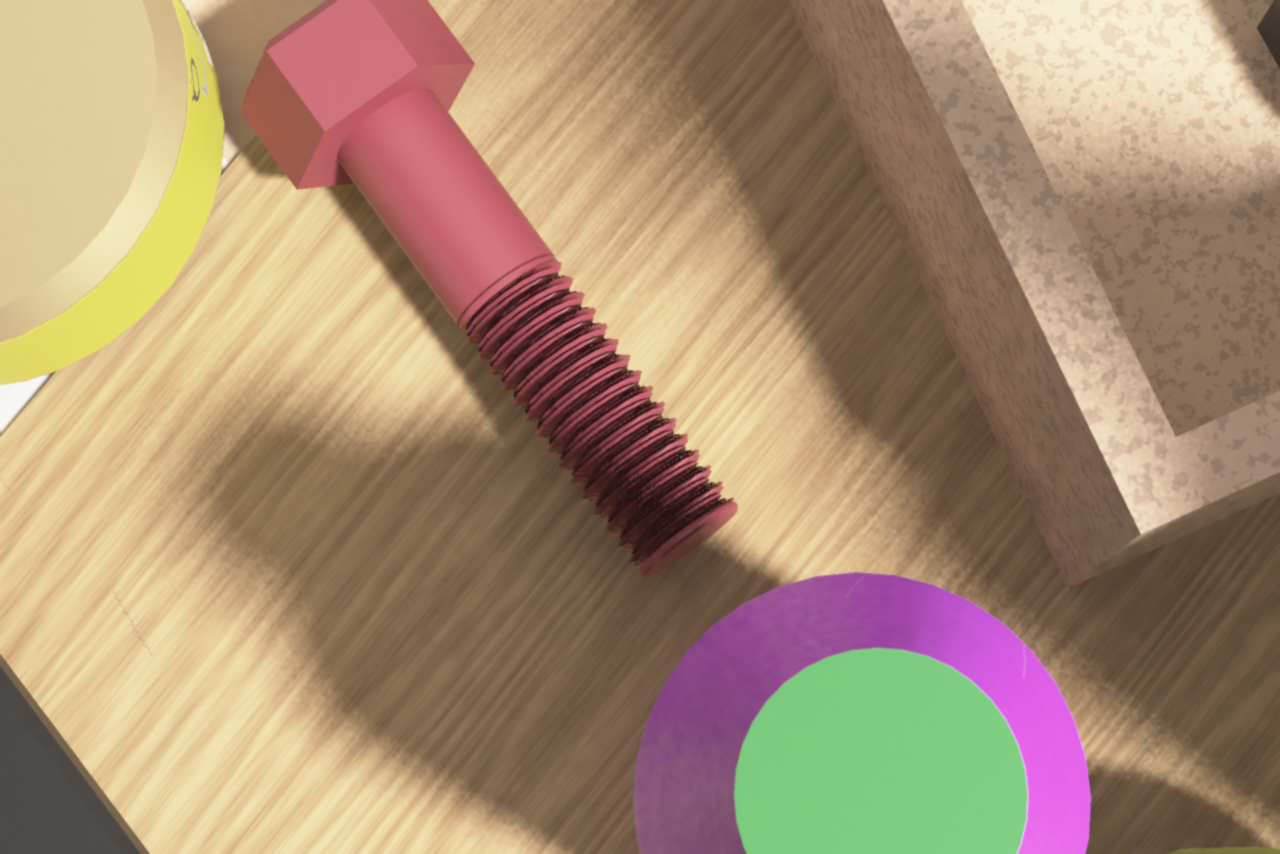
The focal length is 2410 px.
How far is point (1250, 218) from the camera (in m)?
0.400
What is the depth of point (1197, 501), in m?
0.321
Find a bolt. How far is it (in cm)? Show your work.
Position in the image: (478, 255)
Edges: (305, 15), (691, 550)
Size in the image = √((691 - 305)² + (550 - 15)²) = 660 px
Physical size ≈ 10.5 cm
Depth = focal length · physical size / size in the image = 2410 · 10.5 / 660 = 38.3 cm
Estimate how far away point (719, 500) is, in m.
0.380
